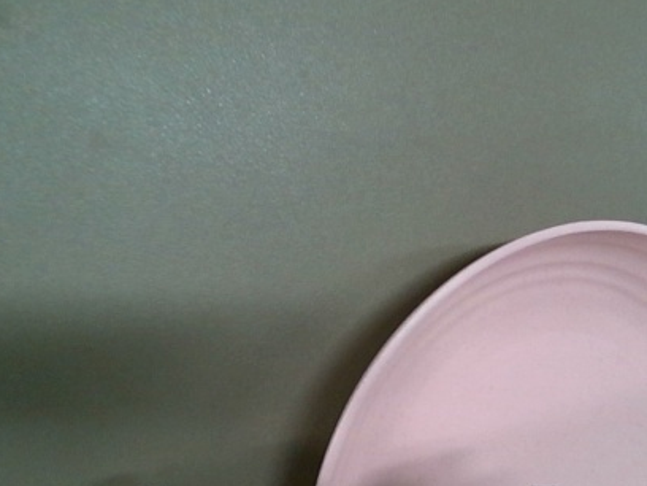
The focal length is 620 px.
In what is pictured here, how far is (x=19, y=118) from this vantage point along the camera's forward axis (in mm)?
166

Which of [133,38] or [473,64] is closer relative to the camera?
[133,38]

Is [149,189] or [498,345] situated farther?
[498,345]

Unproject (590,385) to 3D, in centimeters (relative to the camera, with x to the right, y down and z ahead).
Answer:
(9.8, 5.2, 21.4)

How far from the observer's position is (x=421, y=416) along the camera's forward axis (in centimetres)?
19.5

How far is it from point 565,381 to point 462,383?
42mm

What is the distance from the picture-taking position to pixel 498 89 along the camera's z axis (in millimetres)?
204

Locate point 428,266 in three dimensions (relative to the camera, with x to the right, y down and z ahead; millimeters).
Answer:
(35, 8, 198)

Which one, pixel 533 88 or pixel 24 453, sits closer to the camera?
pixel 24 453

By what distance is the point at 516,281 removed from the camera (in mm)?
198

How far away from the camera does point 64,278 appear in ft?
0.56

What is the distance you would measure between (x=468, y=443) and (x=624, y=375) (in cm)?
6.9

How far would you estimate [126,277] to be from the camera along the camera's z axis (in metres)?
0.17

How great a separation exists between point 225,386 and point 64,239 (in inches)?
2.33

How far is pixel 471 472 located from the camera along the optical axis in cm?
20.1

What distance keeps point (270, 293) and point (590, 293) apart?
0.371 feet

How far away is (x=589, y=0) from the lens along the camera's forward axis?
0.21 metres

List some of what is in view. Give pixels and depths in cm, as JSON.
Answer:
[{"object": "pink plate", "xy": [578, 407], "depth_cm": 21.3}]
